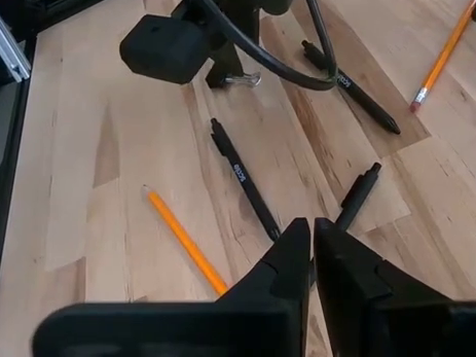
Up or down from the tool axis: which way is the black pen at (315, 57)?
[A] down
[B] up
B
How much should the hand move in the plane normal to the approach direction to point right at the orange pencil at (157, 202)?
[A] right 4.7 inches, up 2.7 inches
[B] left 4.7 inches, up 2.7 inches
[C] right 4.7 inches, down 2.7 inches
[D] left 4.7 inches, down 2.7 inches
D
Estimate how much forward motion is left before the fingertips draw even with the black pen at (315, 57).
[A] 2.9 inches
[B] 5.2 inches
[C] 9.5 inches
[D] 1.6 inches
C
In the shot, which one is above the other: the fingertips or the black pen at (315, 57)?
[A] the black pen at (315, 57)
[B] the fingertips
A
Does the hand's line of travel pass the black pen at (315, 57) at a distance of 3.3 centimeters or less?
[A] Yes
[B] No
B
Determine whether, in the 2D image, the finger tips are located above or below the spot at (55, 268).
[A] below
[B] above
B
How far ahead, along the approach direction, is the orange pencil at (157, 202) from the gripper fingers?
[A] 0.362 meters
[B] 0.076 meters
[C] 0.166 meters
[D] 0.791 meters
C
